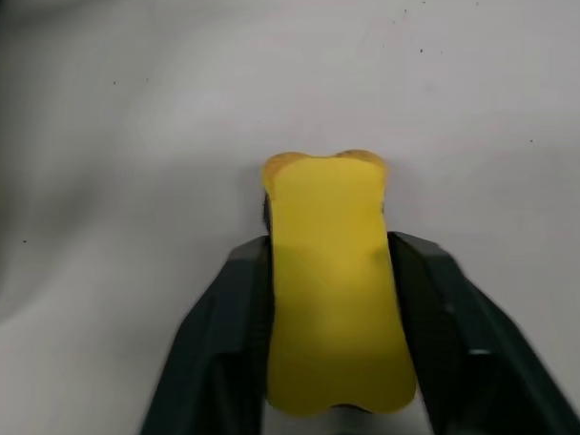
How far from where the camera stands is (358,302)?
86 mm

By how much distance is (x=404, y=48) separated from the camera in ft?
0.486

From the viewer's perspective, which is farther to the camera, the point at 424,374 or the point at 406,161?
the point at 406,161

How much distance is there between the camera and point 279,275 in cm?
8.8

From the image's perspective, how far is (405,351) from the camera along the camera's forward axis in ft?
0.268

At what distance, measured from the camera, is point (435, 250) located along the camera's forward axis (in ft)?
0.273

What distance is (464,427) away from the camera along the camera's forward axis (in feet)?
0.222

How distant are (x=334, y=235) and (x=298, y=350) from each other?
0.096 feet

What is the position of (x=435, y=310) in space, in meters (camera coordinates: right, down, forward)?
(0.027, 0.017, 0.070)

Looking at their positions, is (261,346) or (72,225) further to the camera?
(72,225)

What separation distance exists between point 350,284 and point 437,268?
0.020m

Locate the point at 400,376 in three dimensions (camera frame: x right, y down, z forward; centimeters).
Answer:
(2.4, 3.4, 8.1)

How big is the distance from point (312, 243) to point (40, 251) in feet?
0.261

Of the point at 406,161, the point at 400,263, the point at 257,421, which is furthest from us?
the point at 406,161

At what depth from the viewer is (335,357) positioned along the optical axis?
82 mm

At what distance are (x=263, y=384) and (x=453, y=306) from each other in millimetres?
39

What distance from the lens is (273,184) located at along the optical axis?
0.333 feet

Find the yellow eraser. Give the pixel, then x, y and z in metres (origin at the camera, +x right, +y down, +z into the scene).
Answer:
(334, 274), at (0.010, 0.013, 0.089)
